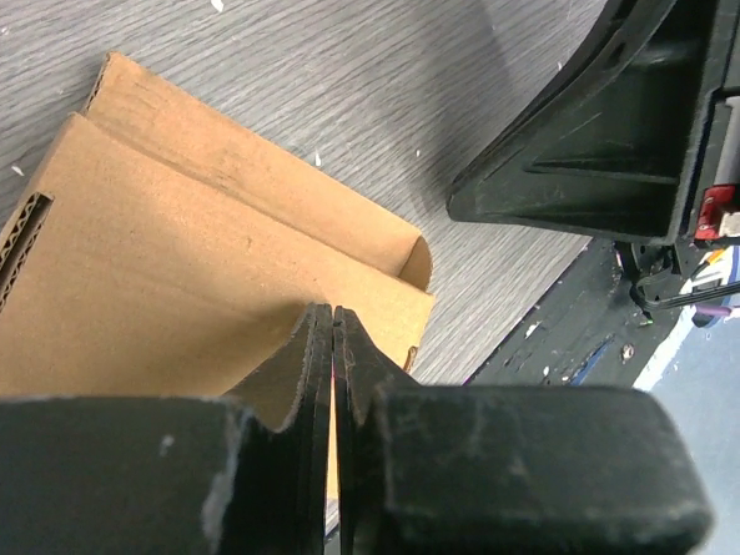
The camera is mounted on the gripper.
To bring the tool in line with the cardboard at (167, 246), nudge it left.
